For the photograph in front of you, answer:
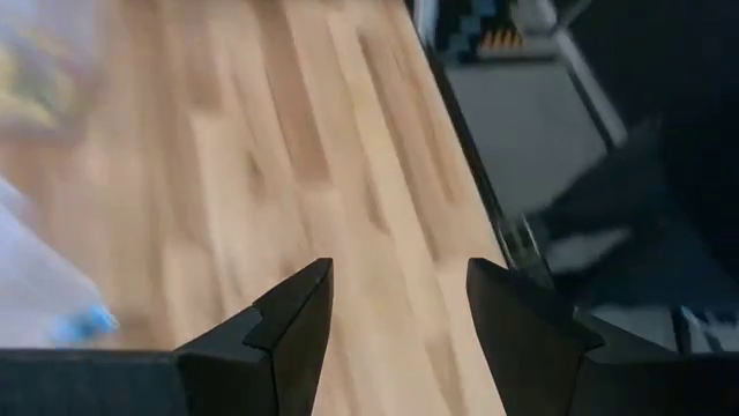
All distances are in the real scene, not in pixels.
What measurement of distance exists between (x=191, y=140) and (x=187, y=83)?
0.071m

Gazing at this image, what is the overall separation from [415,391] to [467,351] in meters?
0.071

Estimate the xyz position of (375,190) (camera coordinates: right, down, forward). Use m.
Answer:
(0.004, -0.024, 0.432)

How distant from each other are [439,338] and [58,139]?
16.64 inches

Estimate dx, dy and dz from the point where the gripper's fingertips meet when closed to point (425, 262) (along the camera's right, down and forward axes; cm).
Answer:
(5.0, 3.8, 30.9)

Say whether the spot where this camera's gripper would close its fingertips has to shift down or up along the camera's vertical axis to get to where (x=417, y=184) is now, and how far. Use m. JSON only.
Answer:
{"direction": "up", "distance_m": 0.052}

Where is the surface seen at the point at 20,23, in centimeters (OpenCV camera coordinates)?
(-35.8, -19.1, 37.8)

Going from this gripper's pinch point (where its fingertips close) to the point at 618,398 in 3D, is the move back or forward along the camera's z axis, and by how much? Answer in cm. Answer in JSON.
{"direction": "back", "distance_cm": 5.7}

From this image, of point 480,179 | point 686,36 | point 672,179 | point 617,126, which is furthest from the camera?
point 617,126

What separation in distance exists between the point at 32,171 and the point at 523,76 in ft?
6.197

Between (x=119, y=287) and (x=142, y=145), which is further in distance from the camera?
(x=142, y=145)

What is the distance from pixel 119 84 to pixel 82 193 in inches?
4.91

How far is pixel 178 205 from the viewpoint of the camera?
0.363m

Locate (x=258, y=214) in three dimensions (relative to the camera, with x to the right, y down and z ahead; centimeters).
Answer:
(-11.7, 0.3, 38.3)

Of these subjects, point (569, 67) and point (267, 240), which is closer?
point (267, 240)

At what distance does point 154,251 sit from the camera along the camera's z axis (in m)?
0.342

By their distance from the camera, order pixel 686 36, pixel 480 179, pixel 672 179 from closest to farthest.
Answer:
pixel 480 179
pixel 672 179
pixel 686 36

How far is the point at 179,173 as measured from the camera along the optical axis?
0.374m

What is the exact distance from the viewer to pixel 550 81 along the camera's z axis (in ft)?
6.049

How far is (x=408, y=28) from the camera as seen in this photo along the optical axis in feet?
1.771

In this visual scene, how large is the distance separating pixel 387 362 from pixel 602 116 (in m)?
2.069

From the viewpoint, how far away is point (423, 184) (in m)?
0.454

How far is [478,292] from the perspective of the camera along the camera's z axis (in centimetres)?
9.8

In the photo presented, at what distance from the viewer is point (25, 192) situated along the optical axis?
0.328 meters

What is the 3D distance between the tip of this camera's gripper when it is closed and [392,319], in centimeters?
29.1

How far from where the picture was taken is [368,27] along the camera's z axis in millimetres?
518
